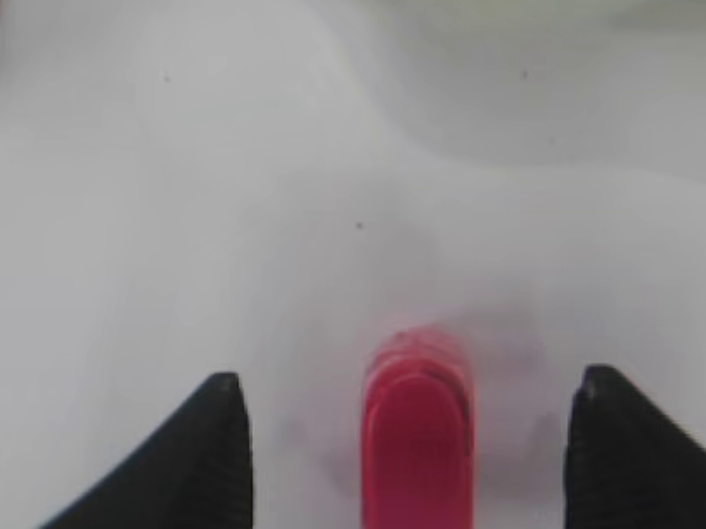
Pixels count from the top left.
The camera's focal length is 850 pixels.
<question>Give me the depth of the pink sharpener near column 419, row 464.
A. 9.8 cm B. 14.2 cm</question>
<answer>B</answer>
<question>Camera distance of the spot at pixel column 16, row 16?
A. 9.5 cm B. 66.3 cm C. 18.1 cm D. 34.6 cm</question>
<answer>C</answer>
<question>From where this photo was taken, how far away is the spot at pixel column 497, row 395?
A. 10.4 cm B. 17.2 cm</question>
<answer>B</answer>
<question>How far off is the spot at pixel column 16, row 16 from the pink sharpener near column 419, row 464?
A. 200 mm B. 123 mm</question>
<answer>B</answer>
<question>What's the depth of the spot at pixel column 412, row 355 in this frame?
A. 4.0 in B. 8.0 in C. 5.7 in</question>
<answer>C</answer>
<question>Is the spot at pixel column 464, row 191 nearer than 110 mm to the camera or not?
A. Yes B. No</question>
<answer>B</answer>
